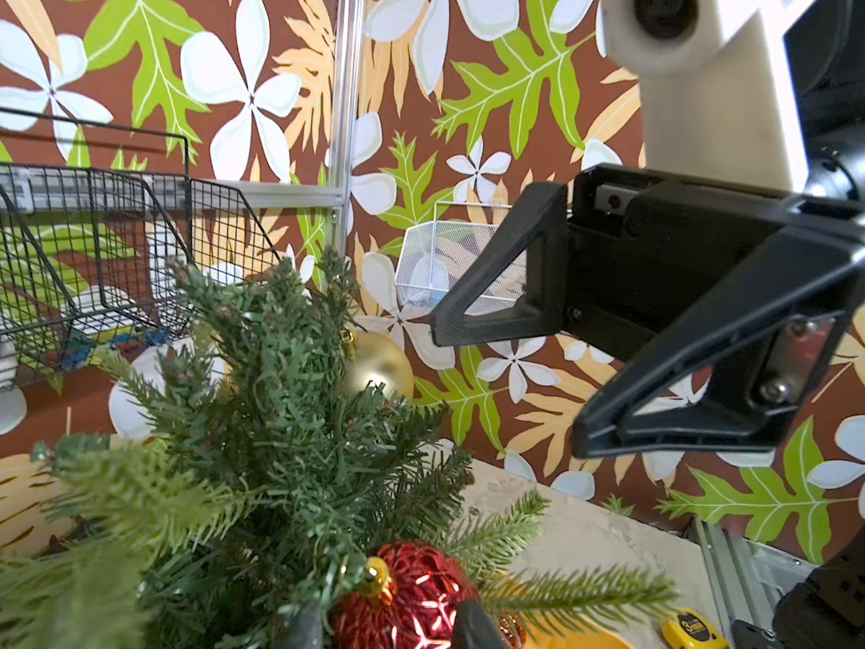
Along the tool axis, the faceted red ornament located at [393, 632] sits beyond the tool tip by 0.9 in.
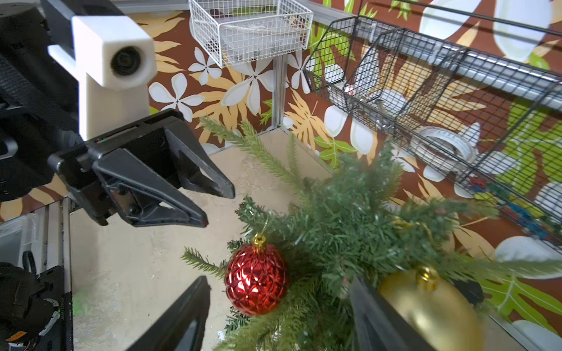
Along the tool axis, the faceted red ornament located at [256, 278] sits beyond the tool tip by 1.5 in.
